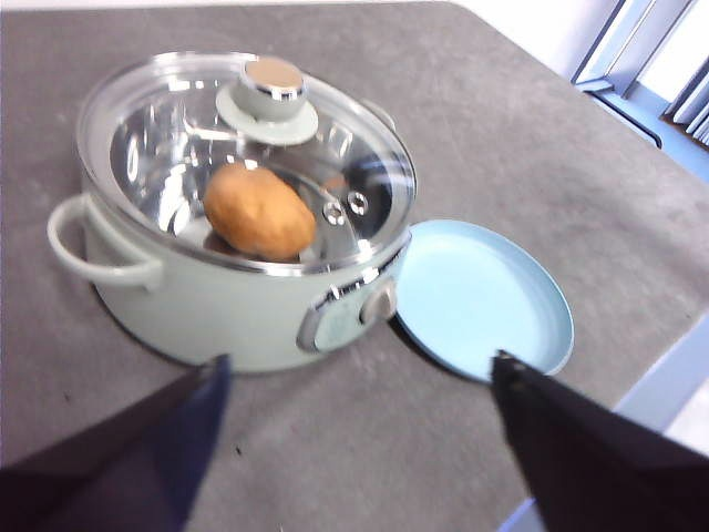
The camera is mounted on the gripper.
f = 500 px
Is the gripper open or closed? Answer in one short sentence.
The gripper is open.
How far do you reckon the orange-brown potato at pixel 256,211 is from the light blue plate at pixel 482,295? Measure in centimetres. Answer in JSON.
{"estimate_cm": 26.3}
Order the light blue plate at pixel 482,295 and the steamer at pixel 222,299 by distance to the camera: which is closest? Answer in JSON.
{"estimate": "steamer"}
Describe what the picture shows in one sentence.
A pale green pot with a glass lid and an orange-brown, potato-like item visible through it sits on a grey surface beside a light blue plate, with dark gripper fingers in the foreground.
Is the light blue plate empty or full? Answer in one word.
Empty
